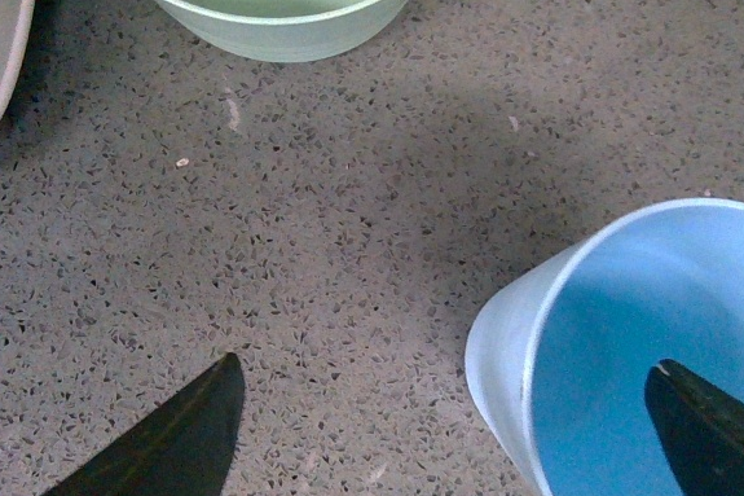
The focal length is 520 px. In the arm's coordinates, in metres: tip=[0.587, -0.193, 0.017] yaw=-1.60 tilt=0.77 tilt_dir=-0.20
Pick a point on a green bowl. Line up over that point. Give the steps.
Green bowl: at (280, 5)
Going straight down, the gripper lands at: (381, 379)
Offset right in the image ~ -0.042 m
Offset up in the image ~ 0.129 m
Image right, in the arm's axes = (cos(yaw), sin(yaw)) = (cos(-1.60), sin(-1.60)) = (-0.029, -1.000)
Image up, in the arm's axes = (-sin(yaw), cos(yaw)) = (1.000, -0.029)
Move = offset right * image right + offset up * image up = -0.042 * (-0.029, -1.000) + 0.129 * (1.000, -0.029) = (0.130, 0.038) m
New position = tip + move = (0.587, -0.193) + (0.130, 0.038) = (0.717, -0.155) m
Length of the move = sqrt(0.130**2 + 0.038**2) = 0.135 m
Lined up to begin with (within 0.02 m)? 0.135 >= 0.02, so no
